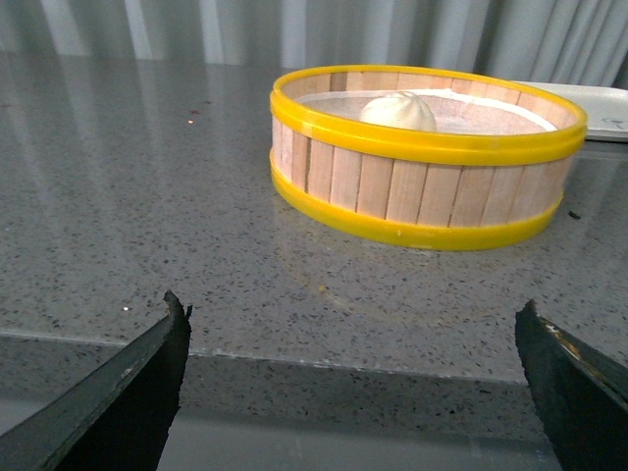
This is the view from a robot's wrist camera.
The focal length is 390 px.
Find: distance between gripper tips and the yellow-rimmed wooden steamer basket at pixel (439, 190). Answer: 13.2 centimetres
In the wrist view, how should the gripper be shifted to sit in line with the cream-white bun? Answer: right 5.3 centimetres, up 1.3 centimetres
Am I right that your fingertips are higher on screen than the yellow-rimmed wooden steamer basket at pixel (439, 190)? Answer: no
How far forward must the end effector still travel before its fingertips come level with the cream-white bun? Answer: 20.2 centimetres
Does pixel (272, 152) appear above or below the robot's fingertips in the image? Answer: above
